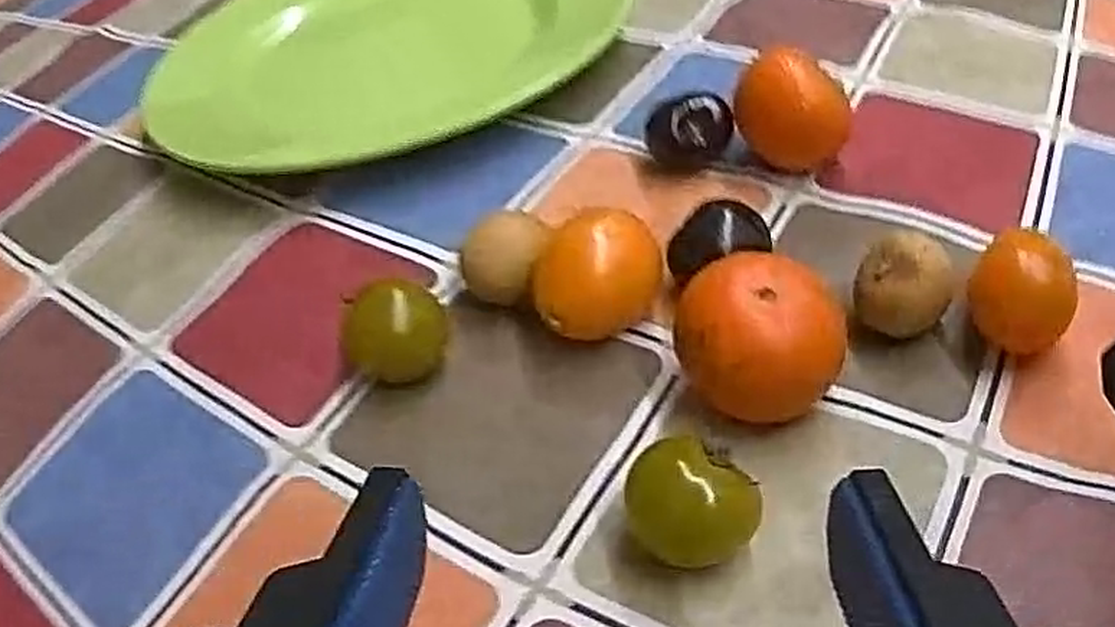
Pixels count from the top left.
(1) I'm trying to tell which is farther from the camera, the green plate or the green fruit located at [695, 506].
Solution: green plate
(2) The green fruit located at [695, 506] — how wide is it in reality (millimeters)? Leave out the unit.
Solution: 29
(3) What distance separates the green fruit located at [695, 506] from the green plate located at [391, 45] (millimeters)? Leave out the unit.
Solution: 281
